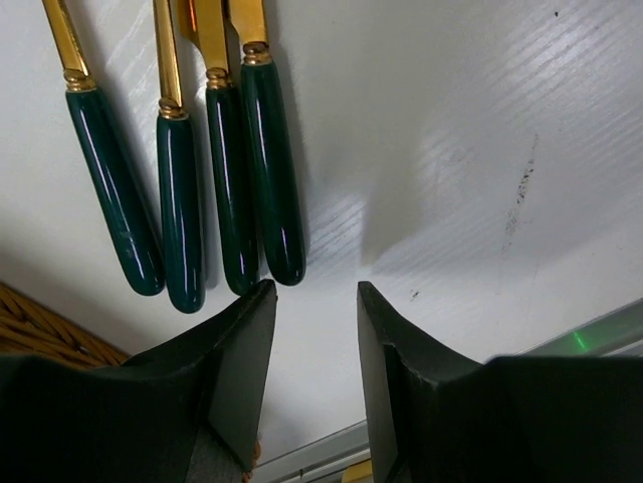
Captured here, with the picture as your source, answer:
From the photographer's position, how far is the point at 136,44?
0.113 m

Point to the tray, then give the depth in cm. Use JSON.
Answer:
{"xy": [40, 327], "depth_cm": 18.3}

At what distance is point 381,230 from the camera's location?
0.474 feet

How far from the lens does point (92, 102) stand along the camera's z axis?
0.117 meters

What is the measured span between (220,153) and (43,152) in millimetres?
69

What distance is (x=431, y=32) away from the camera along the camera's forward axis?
0.105m

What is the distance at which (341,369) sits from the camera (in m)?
0.197

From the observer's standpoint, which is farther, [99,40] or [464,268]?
[464,268]

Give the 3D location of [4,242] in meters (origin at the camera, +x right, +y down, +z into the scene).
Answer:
(-0.137, 0.001, 0.164)

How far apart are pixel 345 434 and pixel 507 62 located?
0.212 metres

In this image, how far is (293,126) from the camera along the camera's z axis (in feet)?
0.404

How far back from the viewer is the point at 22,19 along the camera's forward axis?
111mm

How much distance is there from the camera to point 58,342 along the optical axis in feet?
0.601

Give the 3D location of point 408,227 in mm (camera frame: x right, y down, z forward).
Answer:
(28, -4, 143)

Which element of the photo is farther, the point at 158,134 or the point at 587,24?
the point at 158,134

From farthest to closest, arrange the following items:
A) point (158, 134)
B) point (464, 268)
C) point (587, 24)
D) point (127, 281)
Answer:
point (127, 281), point (464, 268), point (158, 134), point (587, 24)

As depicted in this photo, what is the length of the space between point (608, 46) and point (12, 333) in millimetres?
243

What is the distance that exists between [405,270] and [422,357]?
79 millimetres
